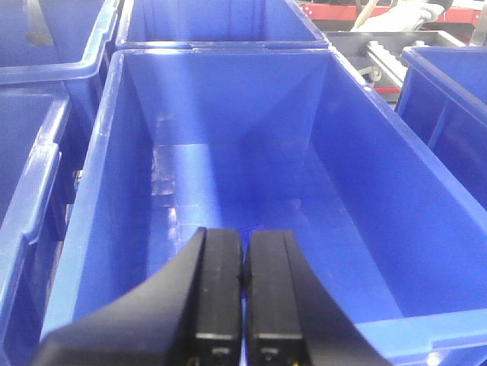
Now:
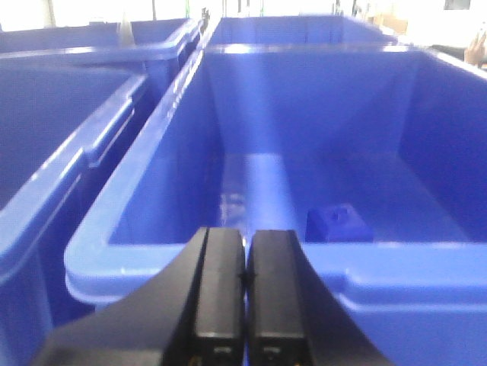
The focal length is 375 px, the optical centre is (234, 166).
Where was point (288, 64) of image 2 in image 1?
[210, 64]
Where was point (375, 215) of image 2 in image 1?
[286, 210]
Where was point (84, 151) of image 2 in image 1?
[23, 234]
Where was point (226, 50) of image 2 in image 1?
[147, 50]
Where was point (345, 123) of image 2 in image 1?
[265, 116]
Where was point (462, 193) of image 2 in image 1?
[353, 193]
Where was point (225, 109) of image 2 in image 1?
[151, 105]
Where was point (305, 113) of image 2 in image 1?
[228, 108]
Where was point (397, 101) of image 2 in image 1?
[309, 96]
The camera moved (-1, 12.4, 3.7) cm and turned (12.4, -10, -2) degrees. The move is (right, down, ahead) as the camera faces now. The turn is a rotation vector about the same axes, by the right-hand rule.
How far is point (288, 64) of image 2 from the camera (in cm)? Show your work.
Match in image 1: (210, 64)
Lens distortion: small
With the camera's turn undone = (210, 64) rotated by (-12.4, 10, 2) degrees = (278, 148)
Disparity in y = 148 − 64 = 84 px
Pixels from centre = 148 − 166 = -18 px
Depth = (focal length × move down − pixels from centre × move ahead) / disparity = (375 × 12.4 − (-18) × 3.7) / 84 = (4650 − (-66.6)) / 84 = 4716.6 / 84 = 56.2 cm
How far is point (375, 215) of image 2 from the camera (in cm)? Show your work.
Match in image 1: (286, 210)
Lens distortion: small
With the camera's turn undone = (286, 210) rotated by (-12.4, 10, 2) degrees = (357, 303)
Disparity in y = 303 − 215 = 88 px
Pixels from centre = 303 − 166 = 137 px
Depth = (focal length × move down − pixels from centre × move ahead) / disparity = (375 × 12.4 − 137 × 3.7) / 88 = (4650 − 506.9) / 88 = 4143.1 / 88 = 47.1 cm
